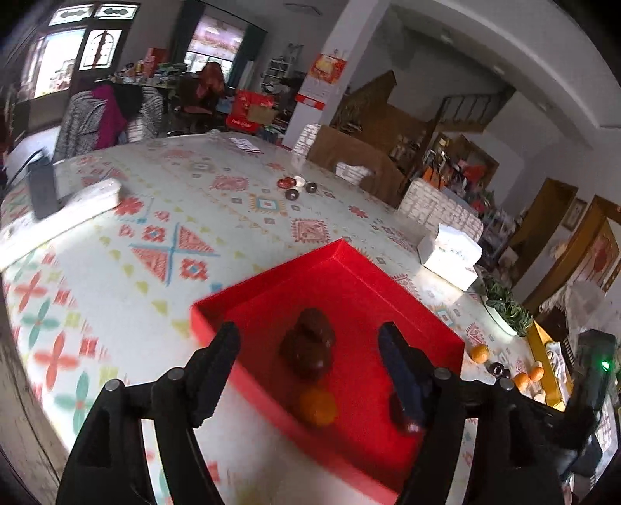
Measured from the camera, point (368, 101) is 3.37 m away.
Comparing point (389, 89) and the orange @ (318, 406), the smaller distance from the camera belongs to the orange @ (318, 406).
From the viewpoint of this photo, point (157, 229) is 0.25 m away.
The image puts point (399, 158) at a depth of 3.06 m.
